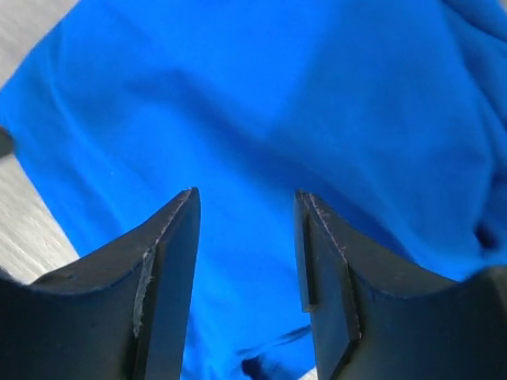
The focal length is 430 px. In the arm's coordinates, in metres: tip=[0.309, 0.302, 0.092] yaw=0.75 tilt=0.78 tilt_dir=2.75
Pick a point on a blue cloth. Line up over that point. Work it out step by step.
Blue cloth: at (295, 36)
Where the gripper would land: (292, 170)
Gap right in the image ≈ 0.000 m
Gap up in the image ≈ 0.059 m
Image right, in the arm's axes = (cos(yaw), sin(yaw)) = (cos(0.75), sin(0.75)) = (0.732, 0.682)
Image up, in the arm's axes = (-sin(yaw), cos(yaw)) = (-0.682, 0.732)
Move = gap right × image right + gap up × image up = 0.000 × (0.732, 0.682) + 0.059 × (-0.682, 0.732) = (-0.040, 0.043) m
Goal = tip + move = (0.309, 0.302) + (-0.040, 0.043) = (0.269, 0.345) m
Length of the move = √((-0.040)² + 0.043²) = 0.059 m
Lined up already (within 0.02 m)? 0.059 ≥ 0.02, so no
